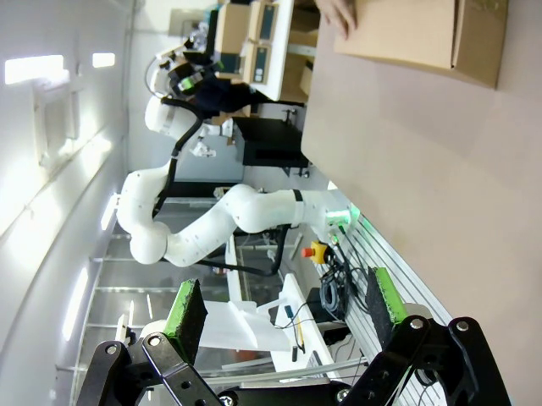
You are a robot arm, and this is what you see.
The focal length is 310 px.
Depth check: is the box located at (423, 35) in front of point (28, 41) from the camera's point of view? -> Yep.
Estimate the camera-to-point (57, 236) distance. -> 2.61 m.
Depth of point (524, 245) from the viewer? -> 0.30 m.
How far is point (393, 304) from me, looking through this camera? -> 0.11 m.
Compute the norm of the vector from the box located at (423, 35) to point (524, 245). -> 0.31 m.
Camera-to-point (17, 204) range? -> 1.82 m.
